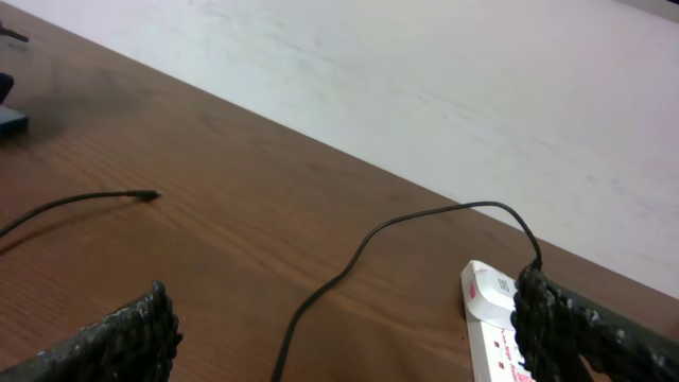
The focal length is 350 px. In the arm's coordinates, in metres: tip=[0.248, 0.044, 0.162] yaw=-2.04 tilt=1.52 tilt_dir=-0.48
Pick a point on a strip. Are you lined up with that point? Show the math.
Strip: at (490, 317)
Going straight down, the gripper lands: below the picture
Error right in the picture: about 0.198 m
Error up in the picture: about 0.165 m
Picture right, in the arm's axes = (cos(yaw), sin(yaw)) = (cos(-2.04), sin(-2.04)) = (-0.452, -0.892)
Picture up, in the arm's axes = (-sin(yaw), cos(yaw)) = (0.892, -0.452)
Move = error right * picture right + error up * picture up = 0.198 * (-0.452, -0.892) + 0.165 * (0.892, -0.452) = (0.058, -0.251) m
New position = tip + move = (0.248, 0.044) + (0.058, -0.251) = (0.306, -0.207) m
Distance to move = sqrt(0.058^2 + (-0.251)^2) = 0.258 m
Lined up (within 0.02 m)? 0.258 >= 0.02, so no
